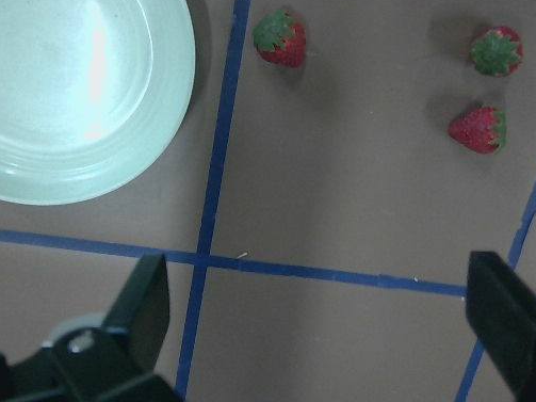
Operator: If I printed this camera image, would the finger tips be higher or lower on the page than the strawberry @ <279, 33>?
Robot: In the camera image, the finger tips appear lower than the strawberry @ <279, 33>.
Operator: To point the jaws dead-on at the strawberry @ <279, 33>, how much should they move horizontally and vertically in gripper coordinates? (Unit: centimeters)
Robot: It's 2 centimeters left and 7 centimeters up in the gripper's frame.
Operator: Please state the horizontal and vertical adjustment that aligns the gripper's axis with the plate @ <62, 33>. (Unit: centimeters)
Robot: The sideways and vertical offset from the gripper's axis to the plate @ <62, 33> is 15 centimeters left and 7 centimeters up.
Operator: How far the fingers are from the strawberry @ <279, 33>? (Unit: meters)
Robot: Around 0.17 meters, I'd say.
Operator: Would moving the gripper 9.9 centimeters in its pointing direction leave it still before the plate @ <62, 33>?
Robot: Yep.
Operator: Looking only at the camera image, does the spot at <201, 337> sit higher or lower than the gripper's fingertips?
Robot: In the camera image, the spot at <201, 337> appears lower than the gripper's fingertips.
